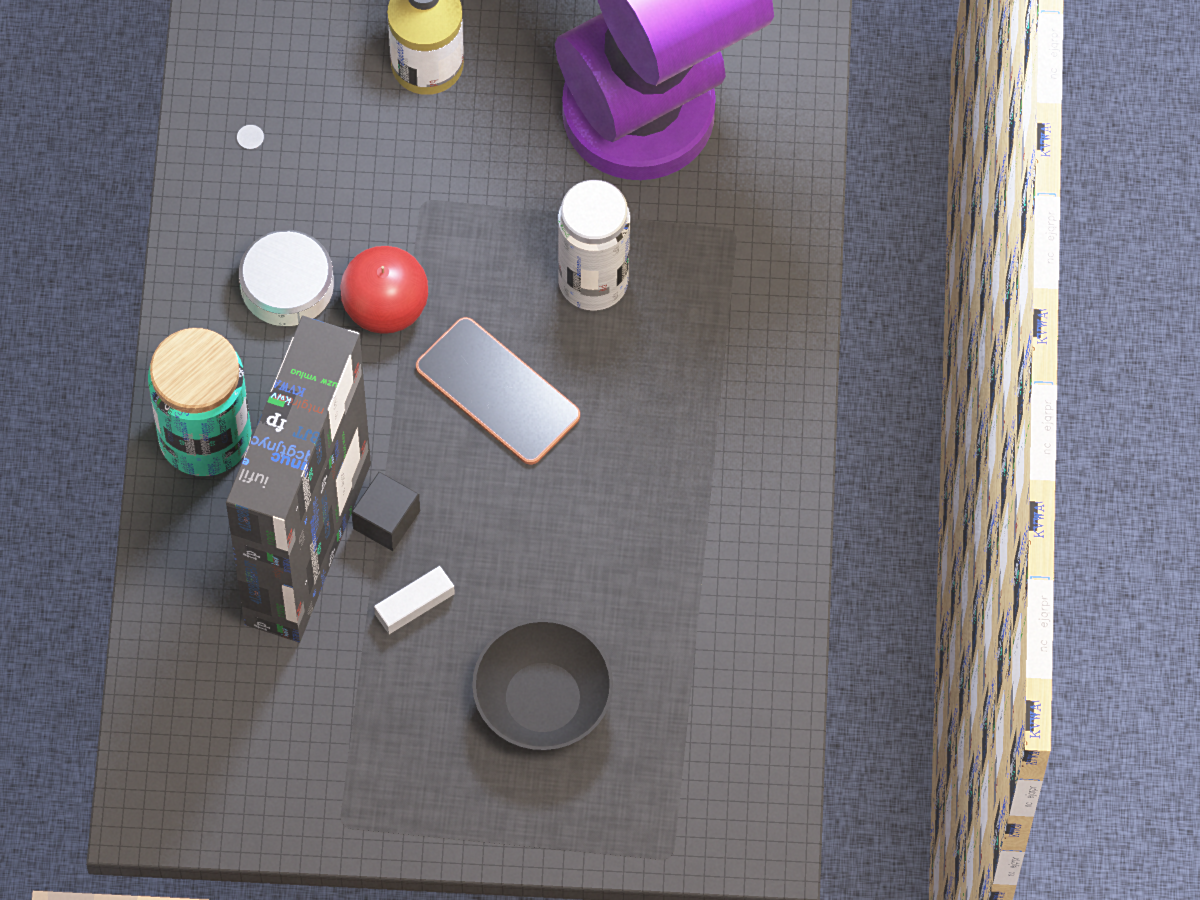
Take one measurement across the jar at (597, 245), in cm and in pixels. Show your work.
Actual size ≈ 6.2 cm
Opposite edges: (558, 245), (628, 245)
Size in the image = 628 − 558 = 70 px
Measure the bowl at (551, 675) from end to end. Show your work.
Actual size ≈ 11.9 cm
Opposite edges: (495, 732), (590, 636)
Size in the image = √((590 − 495)² + (732 − 636)²) = 135 px
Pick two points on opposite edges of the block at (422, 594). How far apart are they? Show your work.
Actual size ≈ 7.1 cm
Opposite edges: (380, 621), (448, 579)
Size in the image = √((448 − 380)² + (621 − 579)²) = 80 px
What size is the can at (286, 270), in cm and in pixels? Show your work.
Actual size ≈ 8.9 cm
Opposite edges: (286, 230), (286, 326)
Size in the image = 326 − 230 = 96 px
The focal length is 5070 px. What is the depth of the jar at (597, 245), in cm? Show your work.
Distance from the camera = focal length × actual size / size in the image = 5070 × 6.2 / 70 = 449.1 cm
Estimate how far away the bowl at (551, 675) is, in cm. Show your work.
Distance from the camera = focal length × actual size / size in the image = 5070 × 11.9 / 135 = 446.9 cm
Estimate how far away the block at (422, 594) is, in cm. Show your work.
Distance from the camera = focal length × actual size / size in the image = 5070 × 7.1 / 80 = 450.0 cm
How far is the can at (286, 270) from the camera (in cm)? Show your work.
Distance from the camera = focal length × actual size / size in the image = 5070 × 8.9 / 96 = 470.0 cm
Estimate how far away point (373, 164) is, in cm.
468.0
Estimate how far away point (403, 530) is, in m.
4.518
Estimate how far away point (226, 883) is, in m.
5.281
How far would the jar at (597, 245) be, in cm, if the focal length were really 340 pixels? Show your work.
Distance from the camera = focal length × actual size / size in the image = 340 × 6.2 / 70 = 30.1 cm
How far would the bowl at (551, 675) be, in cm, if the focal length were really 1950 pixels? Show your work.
Distance from the camera = focal length × actual size / size in the image = 1950 × 11.9 / 135 = 171.9 cm
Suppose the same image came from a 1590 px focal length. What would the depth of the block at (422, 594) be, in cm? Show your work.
Distance from the camera = focal length × actual size / size in the image = 1590 × 7.1 / 80 = 141.1 cm
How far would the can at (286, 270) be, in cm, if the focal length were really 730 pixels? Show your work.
Distance from the camera = focal length × actual size / size in the image = 730 × 8.9 / 96 = 67.7 cm
